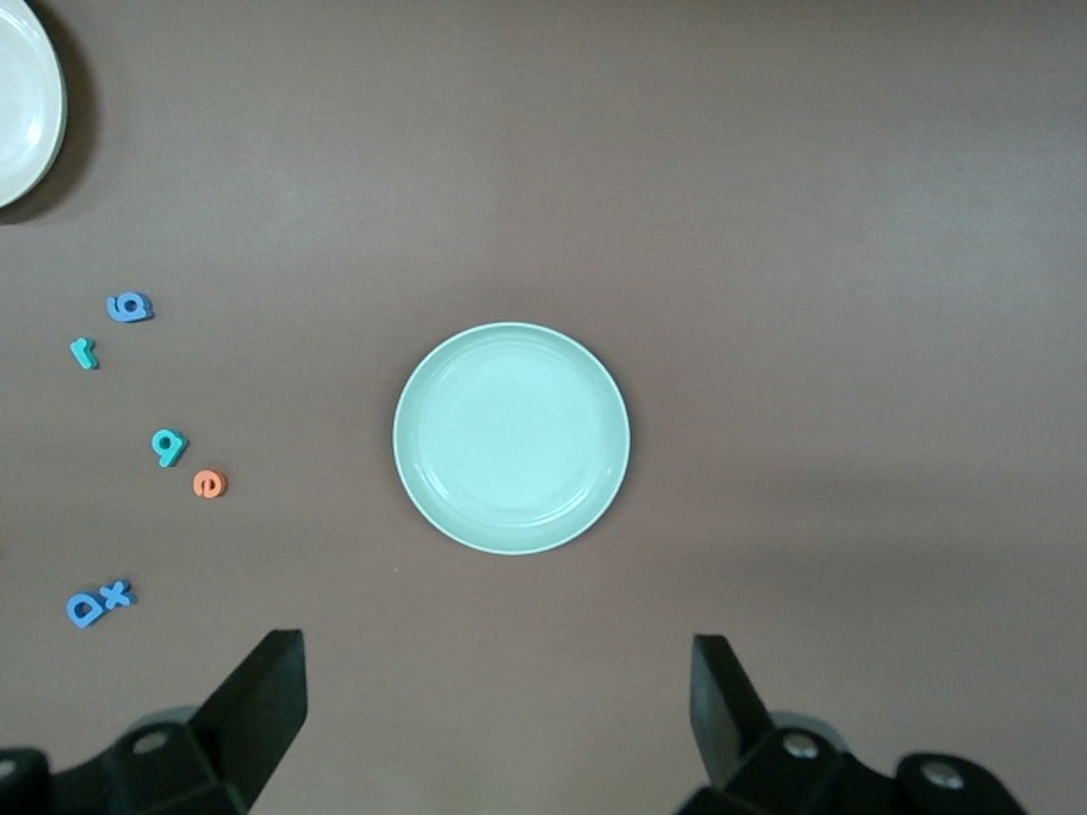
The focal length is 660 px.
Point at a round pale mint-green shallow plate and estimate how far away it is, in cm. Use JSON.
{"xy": [512, 428], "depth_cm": 57.2}
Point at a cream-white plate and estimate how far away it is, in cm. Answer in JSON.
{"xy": [31, 80], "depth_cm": 53.5}
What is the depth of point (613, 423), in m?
0.556
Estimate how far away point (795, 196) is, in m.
0.537
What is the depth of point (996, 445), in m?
0.563
